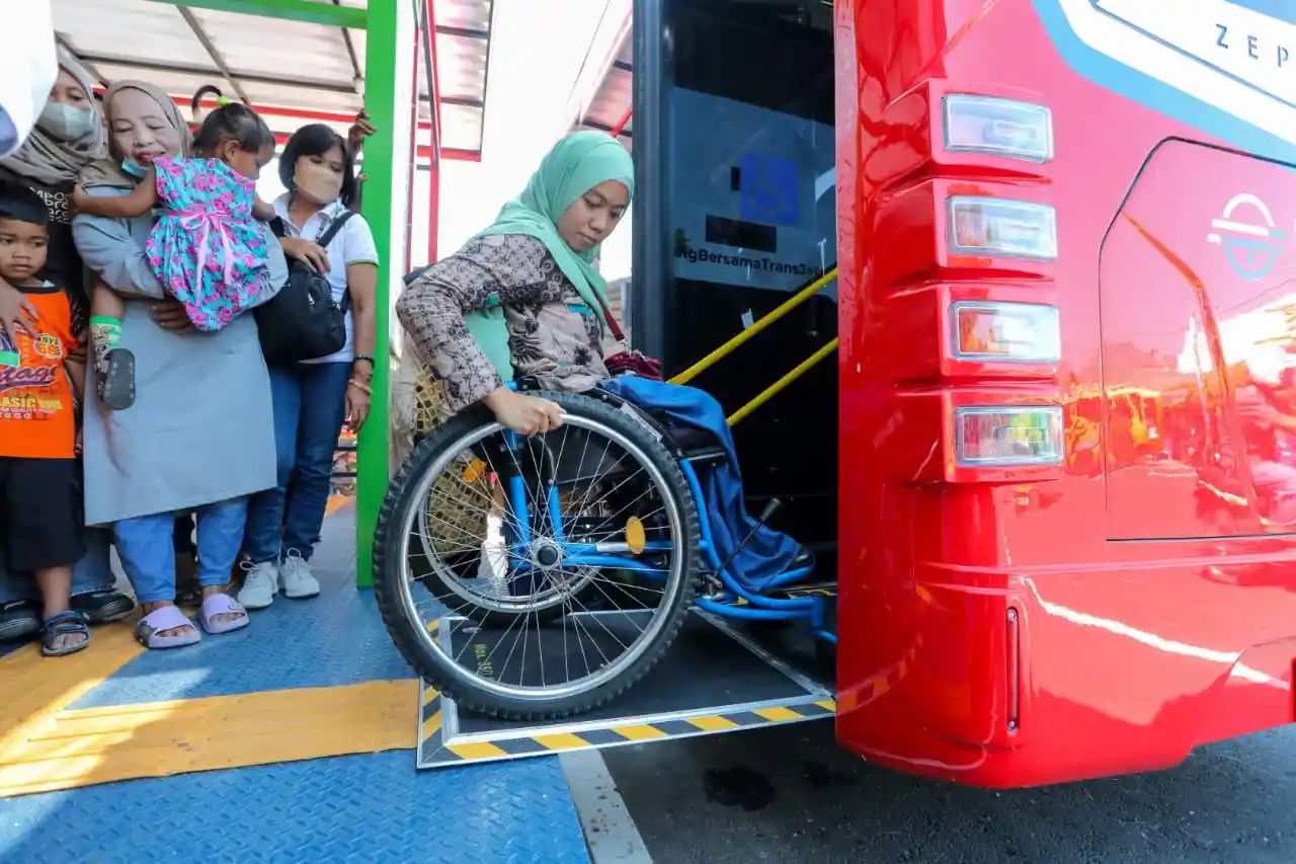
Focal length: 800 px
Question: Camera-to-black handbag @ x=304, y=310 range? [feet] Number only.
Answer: 7.3

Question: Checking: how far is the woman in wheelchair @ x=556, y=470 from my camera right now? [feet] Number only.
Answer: 5.5

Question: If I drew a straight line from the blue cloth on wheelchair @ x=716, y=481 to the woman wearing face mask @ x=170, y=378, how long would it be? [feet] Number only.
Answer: 4.7

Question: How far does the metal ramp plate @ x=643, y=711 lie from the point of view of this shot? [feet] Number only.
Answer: 5.1

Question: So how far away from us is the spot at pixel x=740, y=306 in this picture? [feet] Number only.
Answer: 8.7

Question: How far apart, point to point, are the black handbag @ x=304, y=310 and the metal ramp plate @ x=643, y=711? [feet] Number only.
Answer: 4.8

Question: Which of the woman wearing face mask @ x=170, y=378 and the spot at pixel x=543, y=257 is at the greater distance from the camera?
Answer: woman wearing face mask @ x=170, y=378

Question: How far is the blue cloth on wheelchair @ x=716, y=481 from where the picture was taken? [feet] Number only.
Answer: 6.1

